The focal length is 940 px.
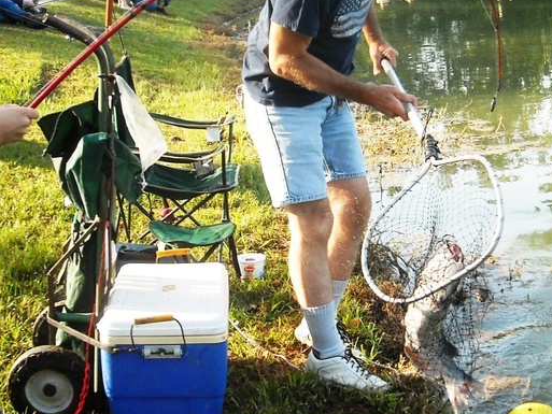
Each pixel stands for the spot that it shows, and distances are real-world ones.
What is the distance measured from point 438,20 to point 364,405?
52.9 feet

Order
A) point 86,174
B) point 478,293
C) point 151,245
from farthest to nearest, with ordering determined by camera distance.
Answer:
point 478,293
point 151,245
point 86,174

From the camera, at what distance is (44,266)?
5152 millimetres

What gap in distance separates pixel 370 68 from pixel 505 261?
293 inches

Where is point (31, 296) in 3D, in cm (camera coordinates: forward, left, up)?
(482, 125, -46)

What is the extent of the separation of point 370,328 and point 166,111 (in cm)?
523

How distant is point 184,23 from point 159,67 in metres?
5.75

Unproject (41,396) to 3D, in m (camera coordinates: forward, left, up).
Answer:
(3.73, 0.93, -0.75)

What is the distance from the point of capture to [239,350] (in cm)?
442

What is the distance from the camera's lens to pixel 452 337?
16.6 ft

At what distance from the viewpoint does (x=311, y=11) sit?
365 cm

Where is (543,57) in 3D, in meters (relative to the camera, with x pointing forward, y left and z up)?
(13.86, -3.95, 2.20)

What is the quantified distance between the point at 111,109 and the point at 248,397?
1336mm

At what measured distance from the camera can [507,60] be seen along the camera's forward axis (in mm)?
13700

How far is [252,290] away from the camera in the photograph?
512cm

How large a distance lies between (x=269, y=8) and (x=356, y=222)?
1.03 metres

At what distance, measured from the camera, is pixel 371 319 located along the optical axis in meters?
4.97

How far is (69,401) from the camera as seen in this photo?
3729mm

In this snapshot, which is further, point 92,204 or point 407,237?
point 407,237

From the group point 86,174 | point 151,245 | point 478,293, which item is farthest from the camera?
point 478,293

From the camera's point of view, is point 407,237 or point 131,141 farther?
point 407,237

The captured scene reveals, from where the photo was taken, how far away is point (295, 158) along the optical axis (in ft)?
12.8

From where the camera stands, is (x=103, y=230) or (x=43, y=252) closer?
(x=103, y=230)
